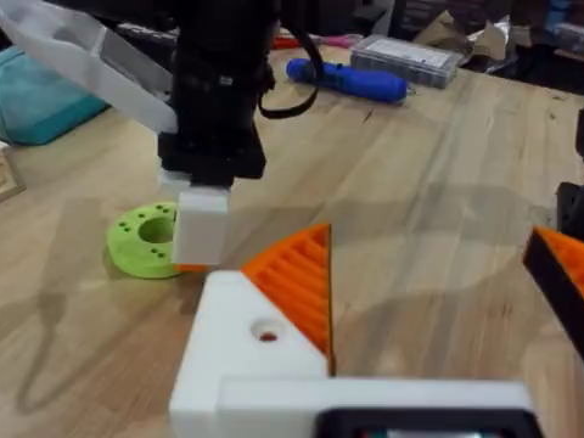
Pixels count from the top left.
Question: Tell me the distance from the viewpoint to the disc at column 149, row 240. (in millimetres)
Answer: 421 mm

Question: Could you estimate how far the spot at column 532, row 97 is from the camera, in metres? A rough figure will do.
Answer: 0.78 m

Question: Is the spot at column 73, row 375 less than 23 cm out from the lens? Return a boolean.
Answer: false

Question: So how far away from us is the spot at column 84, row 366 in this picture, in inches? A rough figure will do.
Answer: 13 in

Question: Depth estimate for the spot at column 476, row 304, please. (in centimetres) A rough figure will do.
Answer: 38 cm

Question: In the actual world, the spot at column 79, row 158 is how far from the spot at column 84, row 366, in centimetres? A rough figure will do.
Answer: 29 cm

